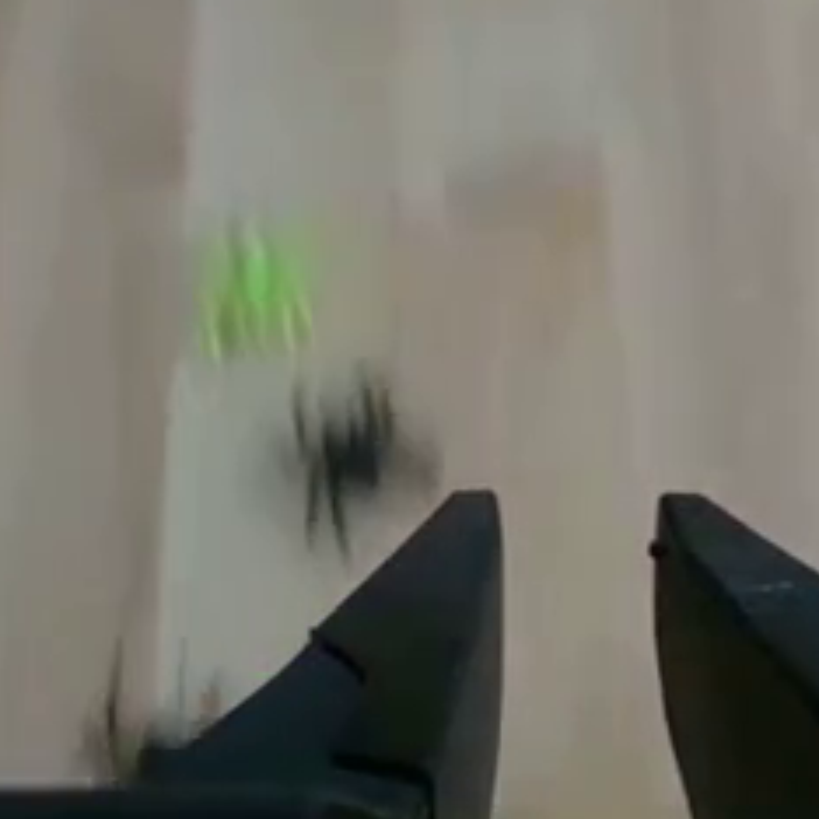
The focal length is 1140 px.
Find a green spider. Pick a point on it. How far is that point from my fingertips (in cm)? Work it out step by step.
Where the fingertips would meet: at (601, 560), depth ≈ 10.9 cm
Green spider: at (257, 313), depth ≈ 23.3 cm
Forward = object depth - fingertip depth = 23.3 - 10.9 = 12.4 cm
Right of the fingertips ≈ -5.8 cm
Down from the fingertips ≈ -2.9 cm
Straight-line distance = sqrt(forward^2 + right^2 + down^2) = sqrt(12.4^2 + (-5.8)^2 + (-2.9)^2) = 14.0 cm
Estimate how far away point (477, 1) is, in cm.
25.6
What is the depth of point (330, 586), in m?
0.21
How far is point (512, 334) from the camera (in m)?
0.23
